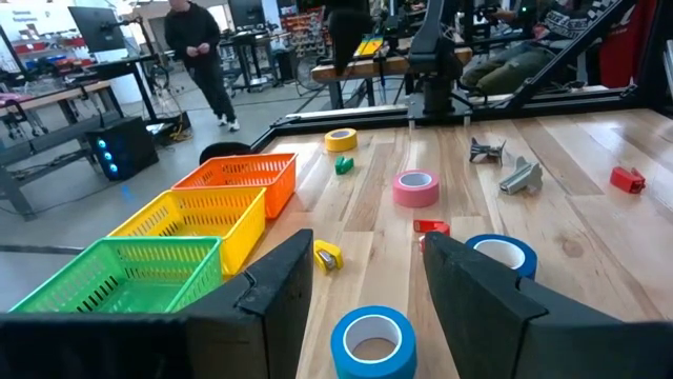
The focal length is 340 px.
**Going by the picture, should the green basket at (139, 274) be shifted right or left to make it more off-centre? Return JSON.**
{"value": "left"}

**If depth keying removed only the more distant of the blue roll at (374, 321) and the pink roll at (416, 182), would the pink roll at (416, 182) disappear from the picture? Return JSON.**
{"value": "yes"}

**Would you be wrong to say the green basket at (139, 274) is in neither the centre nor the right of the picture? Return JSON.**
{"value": "no"}

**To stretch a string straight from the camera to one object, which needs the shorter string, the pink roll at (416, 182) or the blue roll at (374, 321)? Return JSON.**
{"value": "the blue roll"}

